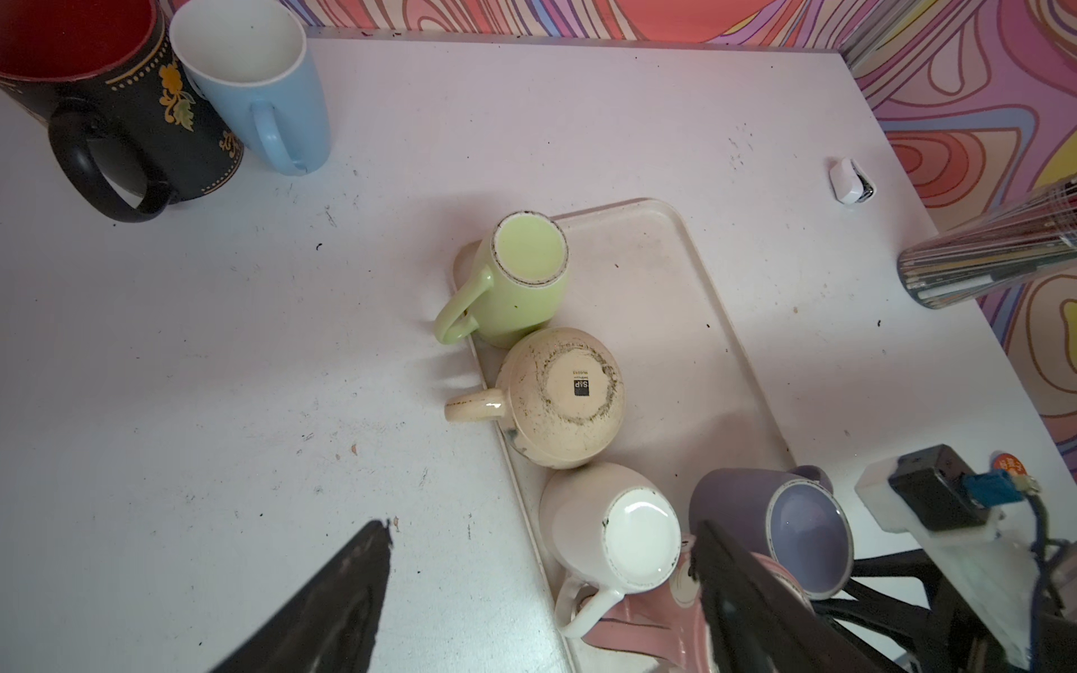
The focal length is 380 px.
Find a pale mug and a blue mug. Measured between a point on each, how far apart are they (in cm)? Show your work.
Pale mug: at (510, 295), depth ≈ 26.4 cm
Blue mug: at (241, 50), depth ≈ 29.8 cm
Gap across the image ≈ 28.5 cm
Depth gap = 29.8 − 26.4 = 3.4 cm
Total distance = √(gap across the image² + depth gap²) = √(28.5² + 3.4²) = 28.7 cm
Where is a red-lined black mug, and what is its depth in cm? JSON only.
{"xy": [143, 141], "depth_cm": 26.9}
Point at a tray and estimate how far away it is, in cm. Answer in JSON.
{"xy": [641, 298], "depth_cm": 39.8}
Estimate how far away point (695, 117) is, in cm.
50.2
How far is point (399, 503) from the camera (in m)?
0.30
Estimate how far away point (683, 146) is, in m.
0.48
